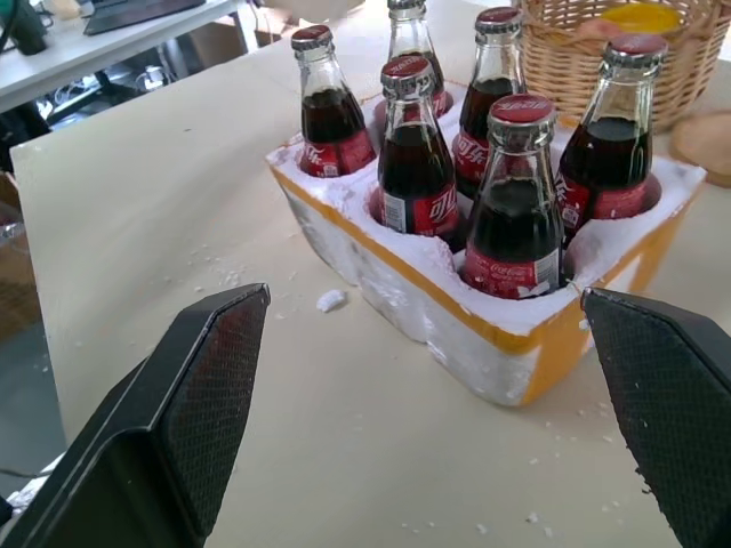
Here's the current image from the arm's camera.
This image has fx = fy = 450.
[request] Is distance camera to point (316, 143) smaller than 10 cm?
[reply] No.
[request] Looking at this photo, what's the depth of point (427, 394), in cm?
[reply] 30.6 cm.
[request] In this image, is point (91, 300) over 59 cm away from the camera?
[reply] No.
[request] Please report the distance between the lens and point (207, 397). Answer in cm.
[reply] 6.9 cm.
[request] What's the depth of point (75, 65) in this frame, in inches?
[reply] 43.5 in.
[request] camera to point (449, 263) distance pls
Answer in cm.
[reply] 25.2 cm.
